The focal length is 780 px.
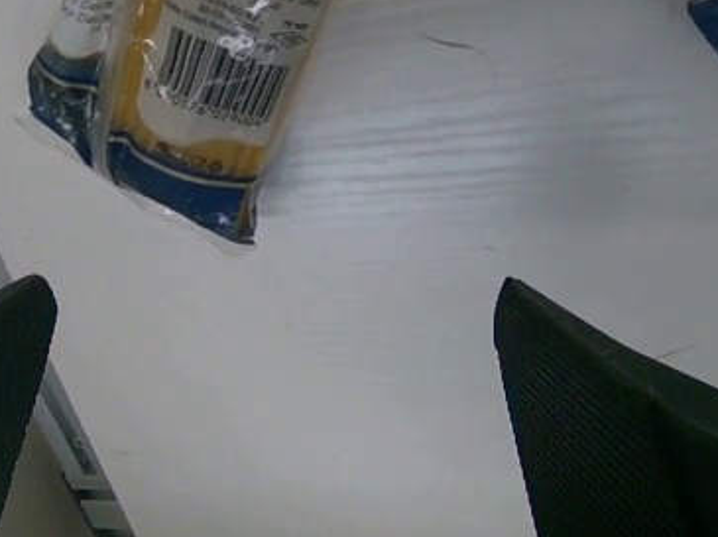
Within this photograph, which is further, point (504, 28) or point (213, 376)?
point (213, 376)

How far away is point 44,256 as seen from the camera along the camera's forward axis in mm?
283

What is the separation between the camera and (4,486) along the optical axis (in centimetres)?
12.5

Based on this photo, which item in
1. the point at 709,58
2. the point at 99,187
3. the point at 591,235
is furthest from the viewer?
the point at 99,187

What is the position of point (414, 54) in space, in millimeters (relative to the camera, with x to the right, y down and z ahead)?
(15, -61, 215)

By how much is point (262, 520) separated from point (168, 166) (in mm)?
201

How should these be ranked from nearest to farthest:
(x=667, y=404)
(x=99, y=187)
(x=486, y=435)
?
(x=667, y=404), (x=99, y=187), (x=486, y=435)

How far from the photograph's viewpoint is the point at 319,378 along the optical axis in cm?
29.4

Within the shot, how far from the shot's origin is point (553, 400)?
11.6 cm

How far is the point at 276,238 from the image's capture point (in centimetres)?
26.0

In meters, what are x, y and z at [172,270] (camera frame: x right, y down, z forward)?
(-0.068, 0.000, 0.276)

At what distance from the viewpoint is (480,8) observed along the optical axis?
0.673 feet

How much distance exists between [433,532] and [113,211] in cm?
18.7

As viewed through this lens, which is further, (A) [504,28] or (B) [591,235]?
(B) [591,235]

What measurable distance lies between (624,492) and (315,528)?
274 mm

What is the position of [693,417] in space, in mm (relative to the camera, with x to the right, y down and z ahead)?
(35, 16, 86)

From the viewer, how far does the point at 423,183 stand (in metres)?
0.239

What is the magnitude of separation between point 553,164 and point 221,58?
0.103 metres

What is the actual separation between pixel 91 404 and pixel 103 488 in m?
0.081

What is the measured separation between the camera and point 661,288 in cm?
24.7

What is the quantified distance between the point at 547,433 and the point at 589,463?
1.6 centimetres

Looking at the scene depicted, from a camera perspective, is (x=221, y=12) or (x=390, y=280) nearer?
(x=221, y=12)

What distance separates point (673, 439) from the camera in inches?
3.16
